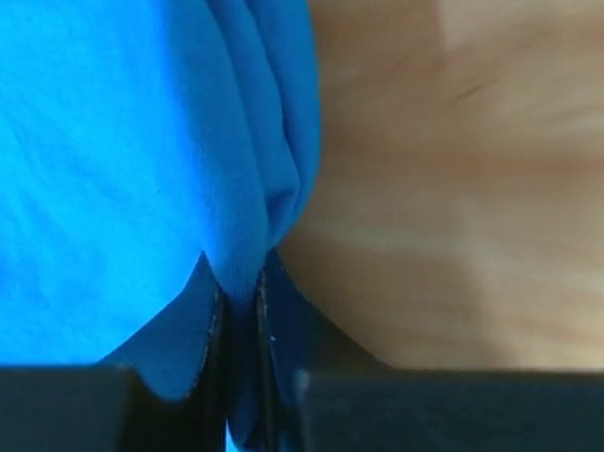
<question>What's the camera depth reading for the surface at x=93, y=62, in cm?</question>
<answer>Approx. 15.1 centimeters.</answer>
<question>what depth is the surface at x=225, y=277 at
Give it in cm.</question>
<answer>Approx. 11.8 centimeters.</answer>
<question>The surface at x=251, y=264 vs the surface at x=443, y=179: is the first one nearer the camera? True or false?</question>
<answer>True.</answer>
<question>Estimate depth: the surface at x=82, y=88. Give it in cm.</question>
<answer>Approx. 15.7 centimeters.</answer>
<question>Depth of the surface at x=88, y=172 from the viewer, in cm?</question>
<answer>Approx. 17.2 centimeters.</answer>
